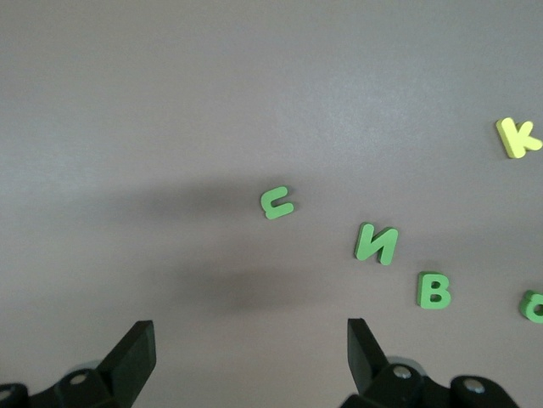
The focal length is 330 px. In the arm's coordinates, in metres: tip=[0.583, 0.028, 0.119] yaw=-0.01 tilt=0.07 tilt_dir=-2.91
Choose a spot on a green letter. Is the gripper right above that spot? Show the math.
Green letter: at (383, 242)
Going straight down, the gripper lands at: (269, 255)
Error right in the image ≈ 0.096 m
Error up in the image ≈ 0.013 m
Image right, in the arm's axes = (cos(yaw), sin(yaw)) = (cos(-0.01), sin(-0.01)) = (1.000, -0.010)
Image up, in the arm's axes = (-sin(yaw), cos(yaw)) = (0.010, 1.000)
Move = error right · image right + error up · image up = 0.096 · (1.000, -0.010) + 0.013 · (0.010, 1.000) = (0.096, 0.012) m
New position = tip + move = (0.583, 0.028) + (0.096, 0.012) = (0.679, 0.040) m
Length of the move = √(0.096² + 0.012²) = 0.097 m
Lined up (within 0.02 m)? 0.097 ≥ 0.02, so no
